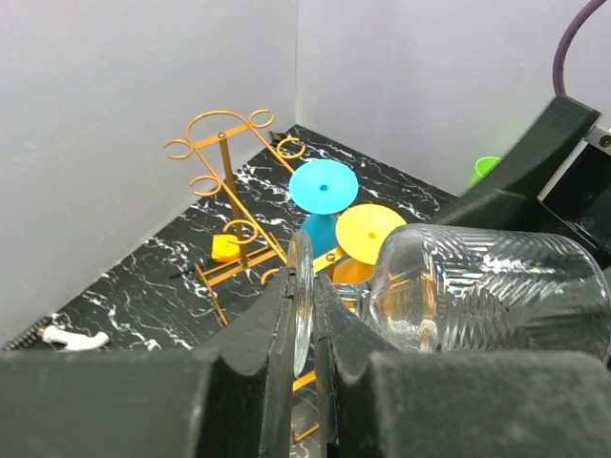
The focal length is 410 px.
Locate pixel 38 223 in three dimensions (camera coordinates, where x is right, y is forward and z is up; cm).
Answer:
(-39.8, 61.5, 0.8)

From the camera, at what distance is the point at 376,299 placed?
155 millimetres

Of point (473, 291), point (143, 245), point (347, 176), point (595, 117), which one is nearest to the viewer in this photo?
point (473, 291)

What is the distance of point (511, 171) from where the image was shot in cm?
19.7

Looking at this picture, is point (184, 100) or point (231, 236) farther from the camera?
point (231, 236)

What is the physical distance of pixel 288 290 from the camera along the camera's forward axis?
0.400ft

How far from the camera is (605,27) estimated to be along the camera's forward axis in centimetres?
59.8

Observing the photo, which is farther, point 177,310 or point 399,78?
point 399,78

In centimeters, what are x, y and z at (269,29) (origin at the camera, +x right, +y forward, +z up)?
(-7.4, 85.8, 41.6)

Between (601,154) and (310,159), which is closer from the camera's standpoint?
(601,154)

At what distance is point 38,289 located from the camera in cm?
66.6

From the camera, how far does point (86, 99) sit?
59.4 centimetres

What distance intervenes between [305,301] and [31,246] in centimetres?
64.5

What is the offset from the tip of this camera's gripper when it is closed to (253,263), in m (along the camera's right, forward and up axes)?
(-0.099, 0.648, -0.048)

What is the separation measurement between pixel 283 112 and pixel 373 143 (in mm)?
243

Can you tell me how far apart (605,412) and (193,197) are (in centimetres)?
91.3

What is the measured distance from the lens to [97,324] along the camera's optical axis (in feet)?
2.29

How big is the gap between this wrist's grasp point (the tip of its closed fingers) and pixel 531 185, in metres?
0.12

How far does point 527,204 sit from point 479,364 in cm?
19.5

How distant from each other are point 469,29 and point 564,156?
628 millimetres

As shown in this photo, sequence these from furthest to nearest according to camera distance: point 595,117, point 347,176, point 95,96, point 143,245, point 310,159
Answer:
point 310,159 > point 143,245 > point 95,96 > point 347,176 > point 595,117

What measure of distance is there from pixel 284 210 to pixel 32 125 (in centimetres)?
48.7

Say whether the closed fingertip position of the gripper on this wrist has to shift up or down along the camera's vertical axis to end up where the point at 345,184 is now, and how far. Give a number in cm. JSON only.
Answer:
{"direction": "up", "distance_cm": 6.8}

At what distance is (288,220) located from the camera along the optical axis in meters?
0.88

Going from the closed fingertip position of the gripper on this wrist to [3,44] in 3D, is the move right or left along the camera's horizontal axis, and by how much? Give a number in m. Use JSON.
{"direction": "left", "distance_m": 0.348}

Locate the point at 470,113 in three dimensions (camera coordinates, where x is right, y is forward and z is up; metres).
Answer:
(0.326, 0.811, 0.230)

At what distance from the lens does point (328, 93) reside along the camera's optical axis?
99.1cm
